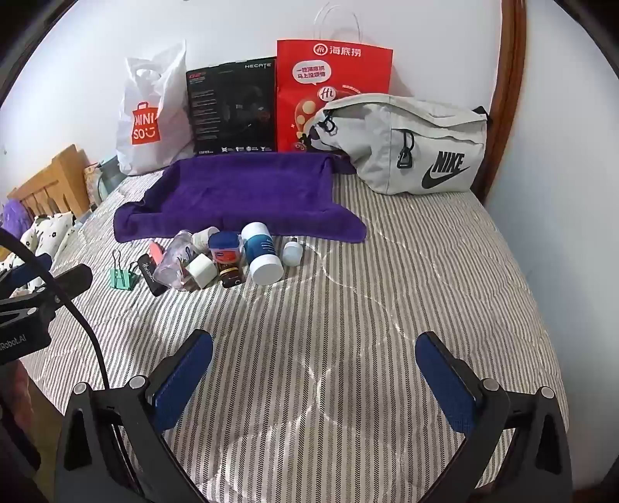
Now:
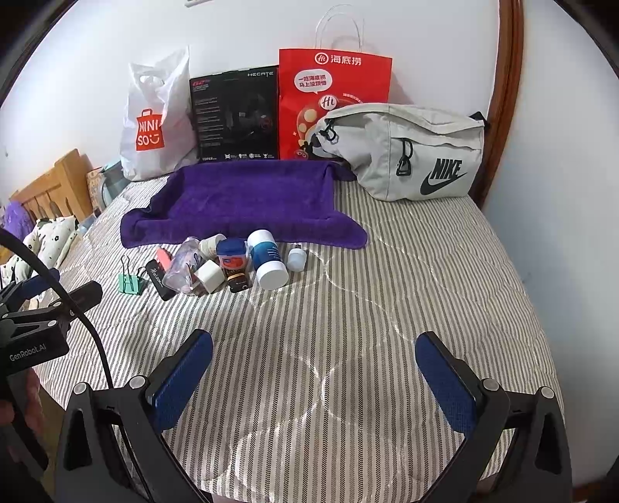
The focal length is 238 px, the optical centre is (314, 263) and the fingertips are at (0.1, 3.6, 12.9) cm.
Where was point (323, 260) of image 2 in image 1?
[320, 255]
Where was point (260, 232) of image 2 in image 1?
[254, 225]
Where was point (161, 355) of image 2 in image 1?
[151, 352]
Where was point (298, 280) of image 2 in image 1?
[294, 275]
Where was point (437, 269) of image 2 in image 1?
[439, 265]
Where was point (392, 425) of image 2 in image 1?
[392, 429]
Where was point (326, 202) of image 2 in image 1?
[324, 195]
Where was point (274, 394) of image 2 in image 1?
[266, 396]
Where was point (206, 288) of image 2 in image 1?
[198, 282]
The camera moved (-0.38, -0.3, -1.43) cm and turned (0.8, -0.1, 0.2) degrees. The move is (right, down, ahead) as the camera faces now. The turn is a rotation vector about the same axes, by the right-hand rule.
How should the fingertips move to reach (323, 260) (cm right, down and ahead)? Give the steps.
In image 1: (320, 255)
Lens distortion: small
With the camera's turn undone = (320, 255) rotated by (-0.8, 0.1, -0.2) degrees = (320, 258)
Parallax in x = 320 − 323 = -3 px, too small to triangulate
Estimated depth ≈ 31.7 cm
Right of the camera = (x − centre x) × depth / focal length = (323 − 314) × 31.7 / 238 = 1.2 cm
Down from the camera = (y − centre y) × depth / focal length = (260 − 263) × 31.7 / 238 = -0.4 cm
Offset = (right, down, depth) − fingertips = (1.2, -0.4, 31.7) − (0.1, 3.6, 12.9) = (1.1, -4.0, 18.8) cm
Would the fingertips close on that exact spot? no
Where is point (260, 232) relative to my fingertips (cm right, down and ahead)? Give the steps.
In image 1: (254, 225)
Lens distortion: small
With the camera's turn undone = (254, 225) rotated by (-0.8, 0.1, -0.2) degrees = (254, 229)
Parallax in x = 254 − 260 = -6 px, too small to triangulate
Estimated depth ≈ 29.9 cm
Right of the camera ≈ -7.0 cm
Down from the camera ≈ -3.9 cm
Offset = (right, down, depth) − fingertips = (-7.0, -3.9, 29.9) − (0.1, 3.6, 12.9) = (-7.1, -7.5, 17.0) cm
Would the fingertips close on that exact spot? no
